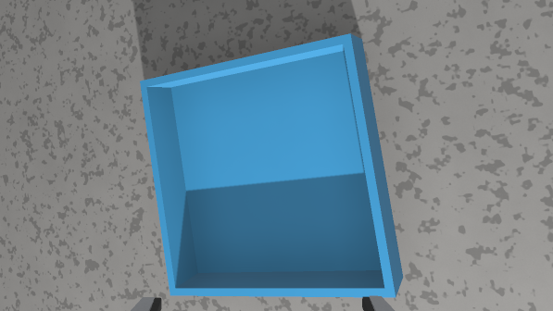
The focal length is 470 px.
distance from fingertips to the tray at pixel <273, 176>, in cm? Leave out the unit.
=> 20.8
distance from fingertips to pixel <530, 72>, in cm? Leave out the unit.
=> 23.9
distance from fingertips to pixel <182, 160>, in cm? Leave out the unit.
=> 25.3
